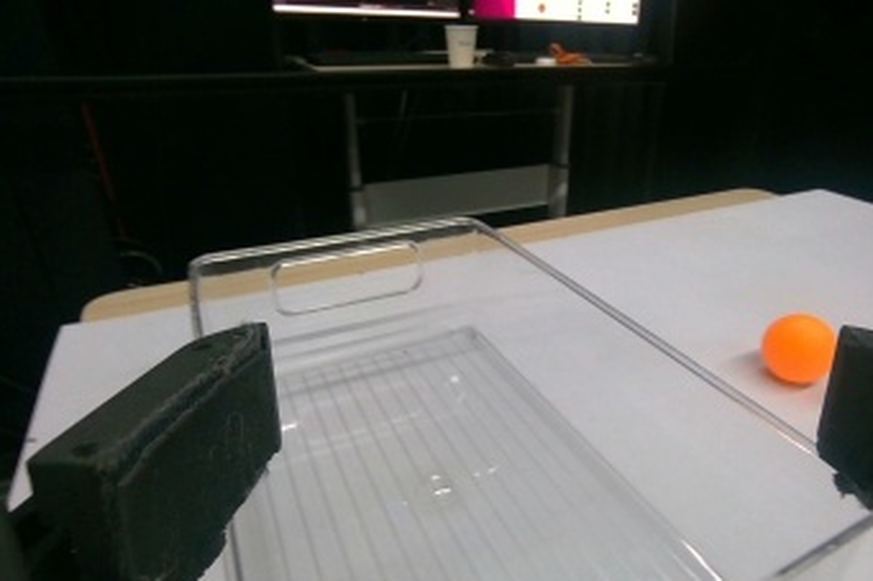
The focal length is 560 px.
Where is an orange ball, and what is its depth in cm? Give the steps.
Position in the image: (800, 336)
Endpoints: (798, 313), (798, 382)
Size in pixels = 382 - 313 = 69 px
True size ≈ 4.0 cm
Depth = focal length · true size / size in pixels = 560 · 4.0 / 69 = 32.5 cm
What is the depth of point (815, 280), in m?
0.474
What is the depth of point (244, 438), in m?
0.076
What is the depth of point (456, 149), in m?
2.123
